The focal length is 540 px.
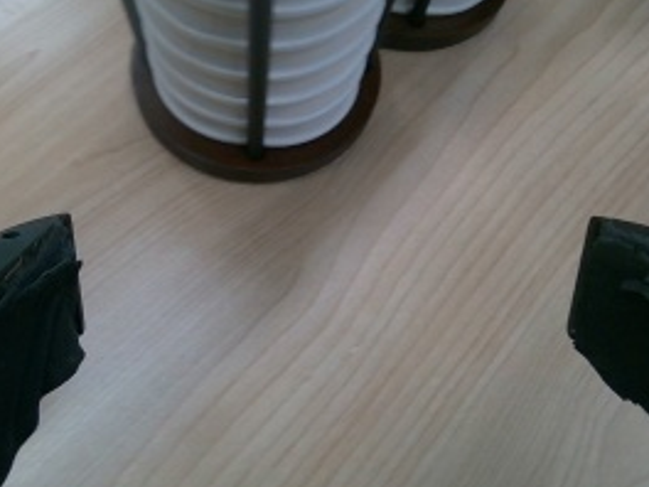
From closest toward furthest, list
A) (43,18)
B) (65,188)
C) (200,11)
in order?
(200,11), (65,188), (43,18)

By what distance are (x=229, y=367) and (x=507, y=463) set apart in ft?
0.332

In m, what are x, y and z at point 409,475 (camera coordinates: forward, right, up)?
(0.185, 0.028, -0.078)

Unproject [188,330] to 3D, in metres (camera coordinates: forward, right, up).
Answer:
(0.191, -0.050, -0.032)

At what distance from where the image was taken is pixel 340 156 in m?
0.227

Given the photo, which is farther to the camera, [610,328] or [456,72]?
[456,72]

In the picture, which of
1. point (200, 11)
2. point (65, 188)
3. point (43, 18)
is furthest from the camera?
point (43, 18)

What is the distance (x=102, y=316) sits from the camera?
0.188 meters

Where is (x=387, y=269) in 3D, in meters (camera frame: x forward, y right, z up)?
(0.211, 0.024, -0.010)

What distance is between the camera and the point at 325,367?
194mm

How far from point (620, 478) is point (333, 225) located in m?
0.133

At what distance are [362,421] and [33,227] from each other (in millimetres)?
140

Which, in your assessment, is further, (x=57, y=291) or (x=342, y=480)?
(x=342, y=480)

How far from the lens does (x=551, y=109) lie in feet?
0.827

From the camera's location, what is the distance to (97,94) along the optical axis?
0.221 m

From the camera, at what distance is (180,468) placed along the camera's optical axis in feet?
0.573

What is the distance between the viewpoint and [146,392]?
0.595ft

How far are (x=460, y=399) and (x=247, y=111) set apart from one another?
0.417 ft

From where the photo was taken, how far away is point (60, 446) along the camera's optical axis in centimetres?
17.1

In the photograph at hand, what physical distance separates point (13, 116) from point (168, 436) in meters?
0.147

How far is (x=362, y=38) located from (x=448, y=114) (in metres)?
0.079

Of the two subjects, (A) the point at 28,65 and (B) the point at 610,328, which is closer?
(B) the point at 610,328

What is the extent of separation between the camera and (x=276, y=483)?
0.178 metres
